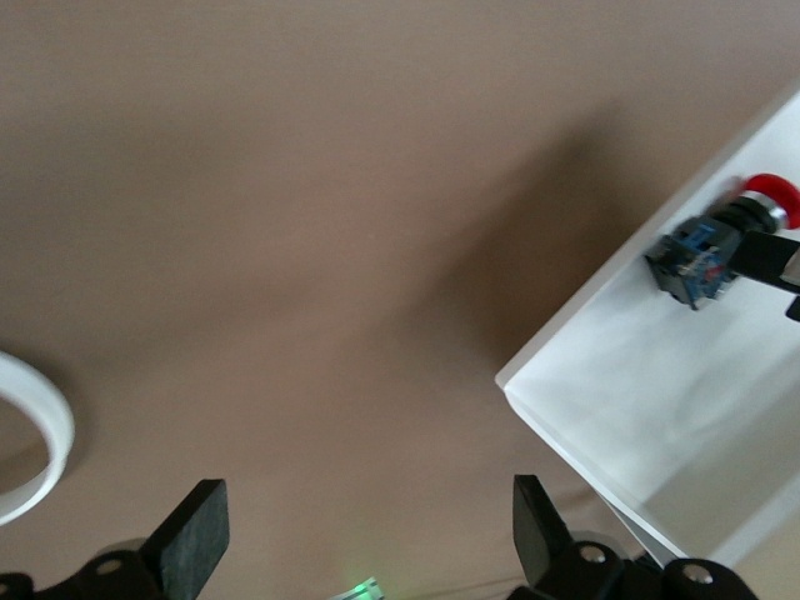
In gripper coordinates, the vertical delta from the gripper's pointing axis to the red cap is 0.12m up.
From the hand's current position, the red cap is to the right.
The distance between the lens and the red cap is 0.27m.
